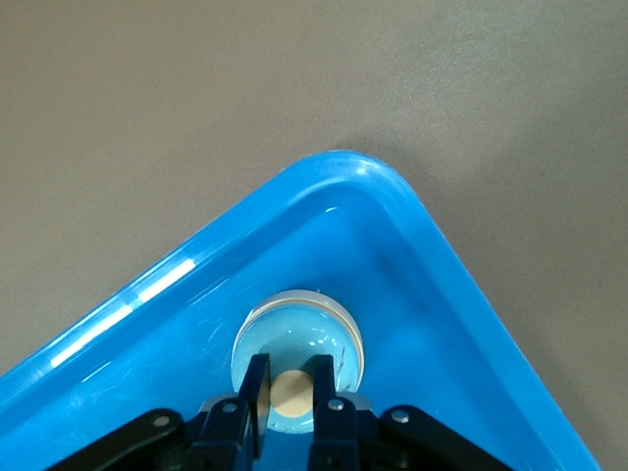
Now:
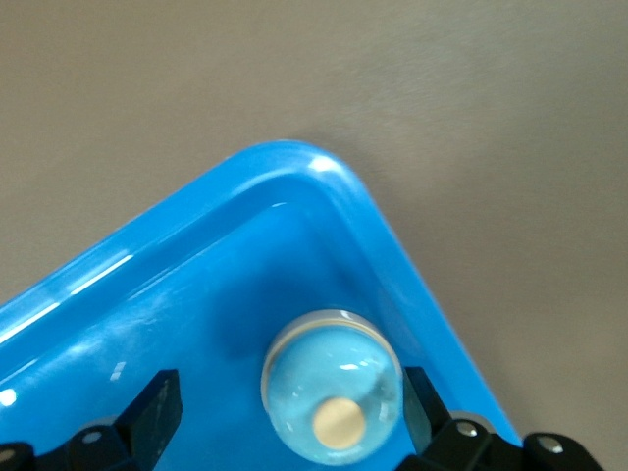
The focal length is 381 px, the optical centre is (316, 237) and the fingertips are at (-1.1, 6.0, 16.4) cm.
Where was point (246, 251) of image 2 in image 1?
[302, 253]
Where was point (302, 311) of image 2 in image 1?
[351, 302]
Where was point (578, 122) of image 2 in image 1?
out of view
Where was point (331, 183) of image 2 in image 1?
[380, 189]
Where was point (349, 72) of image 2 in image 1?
[395, 77]
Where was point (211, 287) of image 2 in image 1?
[271, 286]
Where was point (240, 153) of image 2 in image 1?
[294, 165]
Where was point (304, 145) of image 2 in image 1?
[354, 154]
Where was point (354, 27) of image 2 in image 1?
[399, 32]
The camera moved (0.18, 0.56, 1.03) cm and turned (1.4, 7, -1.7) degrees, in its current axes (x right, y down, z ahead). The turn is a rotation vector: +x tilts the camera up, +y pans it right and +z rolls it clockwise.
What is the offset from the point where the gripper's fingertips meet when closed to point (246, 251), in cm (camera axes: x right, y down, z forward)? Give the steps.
Match in image 1: (302, 253)
Lens distortion: small
Without the rotation = (302, 253) rotated by (-1.4, -7, 1.7) degrees = (254, 261)
Shift in y = 261 - 251 = 10 px
Pixels from centre = 261 - 237 = 24 px
Depth = (focal length × move down - pixels from centre × move ahead) / shift = (381 × 0.56 - 24 × 1.03) / 10 = (213.36 - 24.72) / 10 = 188.64 / 10 = 18.9 cm
Right of the camera = (x - centre x) × depth / focal length = (246 - 316) × 18.9 / 381 = -3.5 cm
Down from the camera = (y - centre y) × depth / focal length = (251 - 237) × 18.9 / 381 = 0.7 cm
From the fingertips = (right, down, depth) - fingertips = (-3.5, 0.7, 18.9) - (-1.1, 6.0, 16.4) = (-2.4, -5.3, 2.5) cm
Would closing now pinch that exact spot? no
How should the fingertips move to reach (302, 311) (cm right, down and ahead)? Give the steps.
Match in image 1: (351, 302)
Lens distortion: small
Without the rotation = (351, 302) rotated by (-1.4, -7, 1.7) degrees = (302, 312)
Shift in y = 312 - 311 = 1 px, too small to triangulate
Depth ≈ 18.3 cm
Right of the camera = (x - centre x) × depth / focal length = (302 - 316) × 18.3 / 381 = -0.7 cm
Down from the camera = (y - centre y) × depth / focal length = (311 - 237) × 18.3 / 381 = 3.6 cm
From the fingertips = (right, down, depth) - fingertips = (-0.7, 3.6, 18.3) - (-1.1, 6.0, 16.4) = (0.4, -2.4, 1.9) cm
Would closing now pinch that exact spot? no
